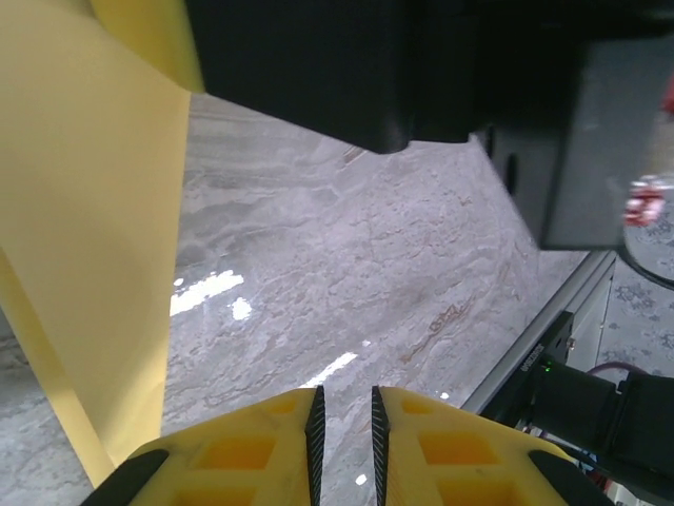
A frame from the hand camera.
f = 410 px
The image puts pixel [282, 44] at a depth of 0.06 metres.
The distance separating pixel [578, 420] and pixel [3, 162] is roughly 0.39 metres.
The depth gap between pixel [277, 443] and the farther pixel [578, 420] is 0.26 metres.
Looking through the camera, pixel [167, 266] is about 0.11 metres away.
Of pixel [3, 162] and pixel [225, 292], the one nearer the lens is pixel [3, 162].
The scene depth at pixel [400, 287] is 0.20 metres.
